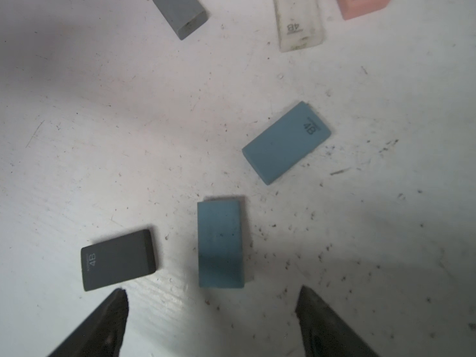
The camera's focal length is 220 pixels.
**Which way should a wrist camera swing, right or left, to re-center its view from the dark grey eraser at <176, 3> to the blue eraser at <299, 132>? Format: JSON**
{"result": "right"}

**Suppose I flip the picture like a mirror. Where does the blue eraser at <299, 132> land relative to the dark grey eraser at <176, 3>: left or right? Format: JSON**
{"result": "left"}

